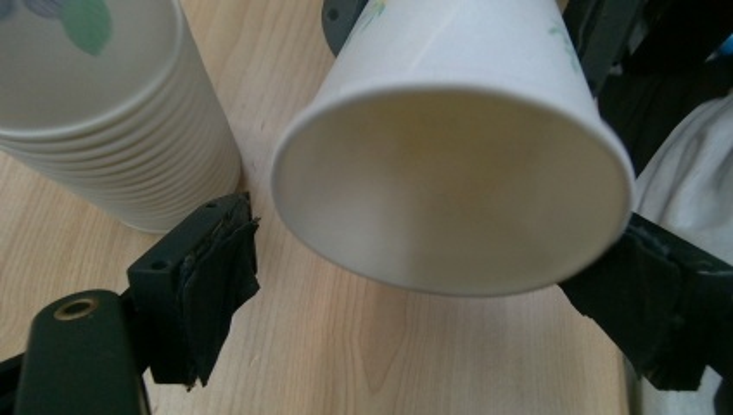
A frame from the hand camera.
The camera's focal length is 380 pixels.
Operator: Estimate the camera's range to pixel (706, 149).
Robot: 210 mm
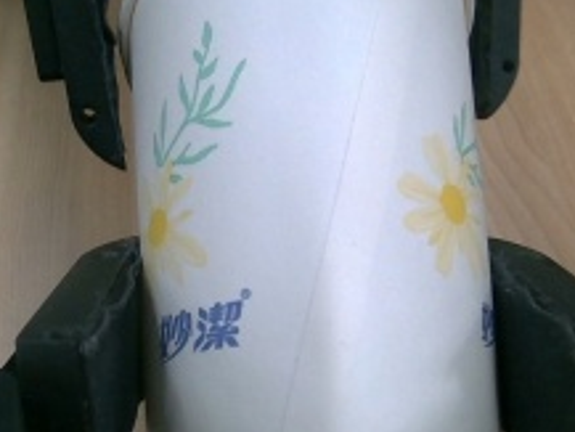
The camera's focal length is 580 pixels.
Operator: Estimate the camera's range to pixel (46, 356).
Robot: 64 mm
